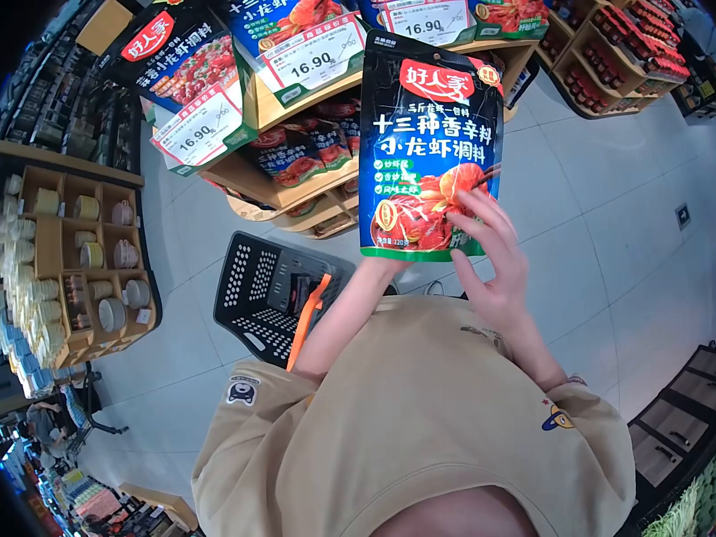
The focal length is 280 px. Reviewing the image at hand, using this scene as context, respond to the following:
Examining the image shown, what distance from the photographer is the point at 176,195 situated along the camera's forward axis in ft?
5.675

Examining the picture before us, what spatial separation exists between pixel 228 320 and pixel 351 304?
892 mm

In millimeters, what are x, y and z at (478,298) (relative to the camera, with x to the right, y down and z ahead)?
(111, 27, 236)

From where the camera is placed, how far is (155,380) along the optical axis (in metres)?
1.838

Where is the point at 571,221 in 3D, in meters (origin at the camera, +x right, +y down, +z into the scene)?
(1.348, -0.322, 1.347)

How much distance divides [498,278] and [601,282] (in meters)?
1.776

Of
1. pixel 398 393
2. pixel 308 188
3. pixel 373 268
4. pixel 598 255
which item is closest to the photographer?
pixel 398 393

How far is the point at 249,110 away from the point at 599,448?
1.977 ft

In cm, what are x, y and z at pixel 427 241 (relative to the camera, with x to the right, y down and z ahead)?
(7.3, -2.9, 28.3)

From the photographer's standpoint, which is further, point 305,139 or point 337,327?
point 305,139

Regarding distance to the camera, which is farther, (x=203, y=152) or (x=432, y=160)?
(x=203, y=152)

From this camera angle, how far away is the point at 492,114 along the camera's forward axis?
267 millimetres

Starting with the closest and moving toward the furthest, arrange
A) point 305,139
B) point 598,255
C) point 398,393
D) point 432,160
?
point 398,393
point 432,160
point 305,139
point 598,255

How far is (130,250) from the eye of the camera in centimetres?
161.5

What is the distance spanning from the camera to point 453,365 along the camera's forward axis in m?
0.260

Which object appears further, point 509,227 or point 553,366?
point 553,366

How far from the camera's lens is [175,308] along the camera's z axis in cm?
169.9

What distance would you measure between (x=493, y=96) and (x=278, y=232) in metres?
1.455

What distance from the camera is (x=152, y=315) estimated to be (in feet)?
5.510

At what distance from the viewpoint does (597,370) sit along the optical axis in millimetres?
1384

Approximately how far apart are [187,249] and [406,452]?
198.9 centimetres

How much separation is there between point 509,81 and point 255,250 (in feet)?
3.745

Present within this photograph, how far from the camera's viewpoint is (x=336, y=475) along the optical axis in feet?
0.497
